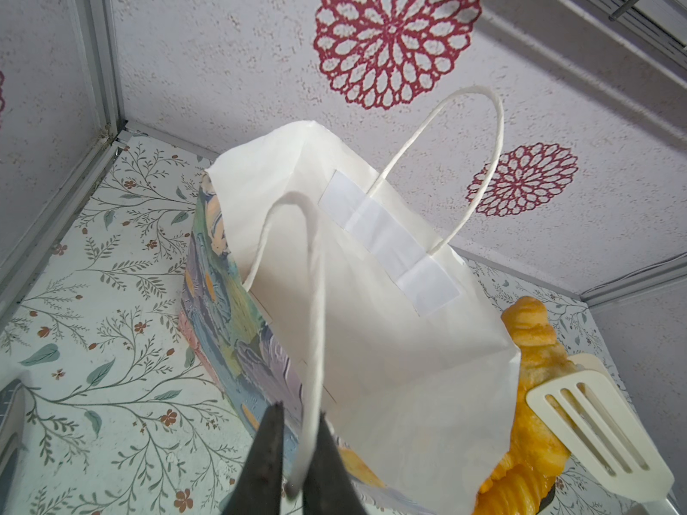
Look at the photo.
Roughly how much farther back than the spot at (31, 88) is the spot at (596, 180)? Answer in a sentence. Compared with the spot at (31, 88), the spot at (596, 180) is farther from the lens by 31.7 cm.
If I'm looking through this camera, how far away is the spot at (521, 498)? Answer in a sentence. From where the picture was taken, the spot at (521, 498) is about 43.7 cm away.
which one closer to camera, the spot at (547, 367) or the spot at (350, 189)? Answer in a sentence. In the comparison between the spot at (547, 367) and the spot at (350, 189), the closer to the camera is the spot at (350, 189).
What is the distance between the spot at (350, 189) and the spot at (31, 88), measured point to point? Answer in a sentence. The spot at (31, 88) lies at a distance from the spot at (350, 189) of about 40.6 cm.
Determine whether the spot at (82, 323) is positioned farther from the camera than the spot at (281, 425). yes
